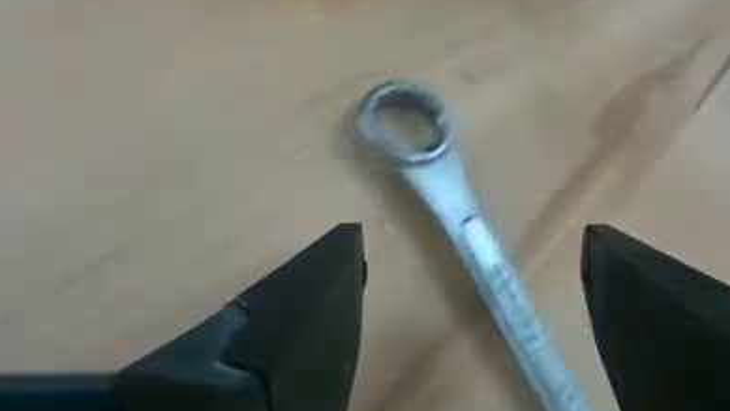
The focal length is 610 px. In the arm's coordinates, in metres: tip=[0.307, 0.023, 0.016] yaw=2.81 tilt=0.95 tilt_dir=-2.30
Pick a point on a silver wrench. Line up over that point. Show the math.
Silver wrench: pixel (475, 246)
Where the gripper would land: (400, 287)
Gap right in the image ≈ 0.016 m
Gap up in the image ≈ 0.011 m
Image right, in the arm's axes = (cos(yaw), sin(yaw)) = (cos(2.81), sin(2.81)) = (-0.946, 0.326)
Image up, in the arm's axes = (-sin(yaw), cos(yaw)) = (-0.326, -0.946)
Move = gap right × image right + gap up × image up = 0.016 × (-0.946, 0.326) + 0.011 × (-0.326, -0.946) = (-0.019, -0.005) m
New position = tip + move = (0.307, 0.023) + (-0.019, -0.005) = (0.288, 0.018) m
Distance to move = √((-0.019)² + (-0.005)²) = 0.01965 m
Already lined up (within 0.02 m)? 0.01965 < 0.02, so yes
